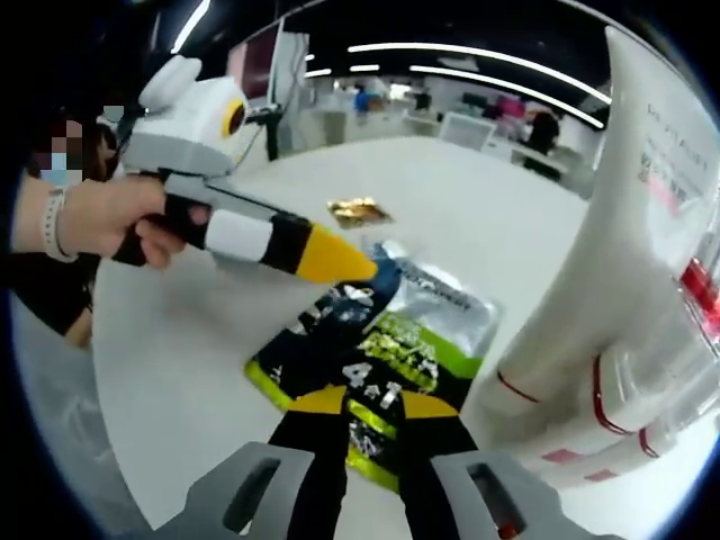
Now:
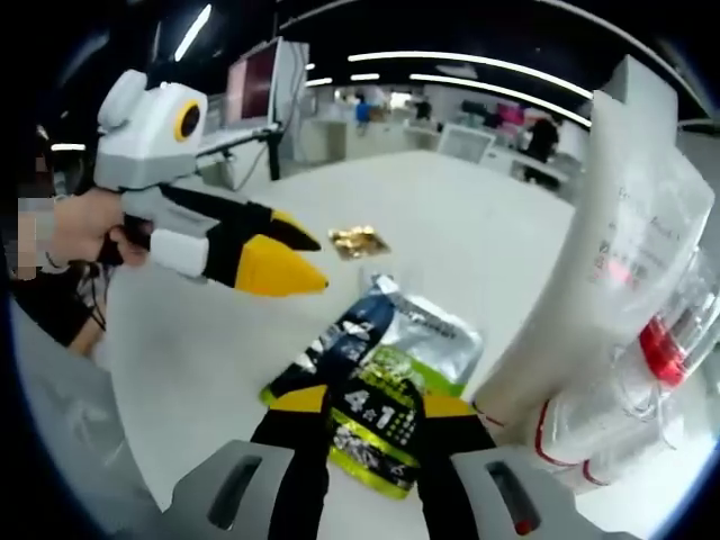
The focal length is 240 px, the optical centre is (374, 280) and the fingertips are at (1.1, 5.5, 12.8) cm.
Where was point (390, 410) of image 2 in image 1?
[396, 386]
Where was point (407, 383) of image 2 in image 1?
[417, 355]
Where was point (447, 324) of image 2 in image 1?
[460, 293]
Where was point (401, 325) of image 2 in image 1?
[408, 292]
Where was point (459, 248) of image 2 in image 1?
[466, 222]
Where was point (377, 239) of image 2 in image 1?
[379, 209]
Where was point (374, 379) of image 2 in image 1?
[378, 350]
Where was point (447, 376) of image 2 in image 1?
[461, 349]
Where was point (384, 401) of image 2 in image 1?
[389, 375]
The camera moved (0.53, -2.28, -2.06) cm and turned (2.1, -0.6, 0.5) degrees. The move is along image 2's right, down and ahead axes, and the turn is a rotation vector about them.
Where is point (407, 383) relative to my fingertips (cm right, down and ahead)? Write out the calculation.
In image 1: (417, 355)
Lens distortion: too large to triangulate
Depth ≈ 15.9 cm
Right of the camera ≈ 2.4 cm
Down from the camera ≈ 7.3 cm
Offset = (right, down, depth) - fingertips = (2.4, 7.3, 15.9) - (1.1, 5.5, 12.8) = (1.3, 1.8, 3.1) cm
Between the fingers? no
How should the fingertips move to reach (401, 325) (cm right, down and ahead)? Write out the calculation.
In image 1: (408, 292)
Lens distortion: small
With the camera's turn undone = (408, 292) rotated by (-2.1, 0.6, -0.5) degrees = (411, 301)
Parallax in y = 301 - 325 = -24 px
Pixels from centre = 301 - 280 = 21 px
Depth = (focal length * move down - pixels from centre * move ahead) / parallax = (240 * (-2.28) - 21 * (-2.06)) / (-24) = (-547.2 - (-43.26)) / (-24) = -503.94 / (-24) = 21.0 cm
Right of the camera = (x - centre x) * depth / focal length = (401 - 374) * 21.0 / 240 = 2.4 cm
Down from the camera = (y - centre y) * depth / focal length = (325 - 280) * 21.0 / 240 = 3.9 cm
Offset = (right, down, depth) - fingertips = (2.4, 3.9, 21.0) - (1.1, 5.5, 12.8) = (1.3, -1.6, 8.2) cm
Between the fingers? no
